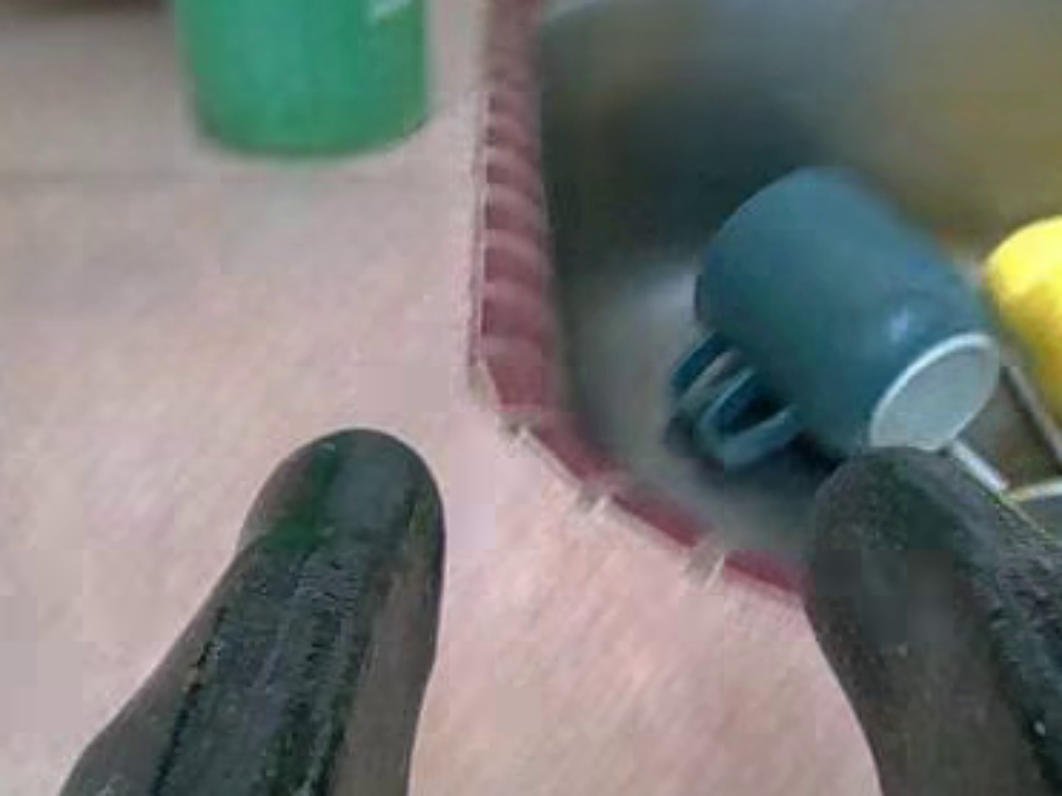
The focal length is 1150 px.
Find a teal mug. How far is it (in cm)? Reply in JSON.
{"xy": [848, 342], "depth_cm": 39.0}
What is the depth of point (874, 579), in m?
0.09
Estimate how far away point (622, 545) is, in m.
0.17
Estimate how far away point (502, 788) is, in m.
0.14
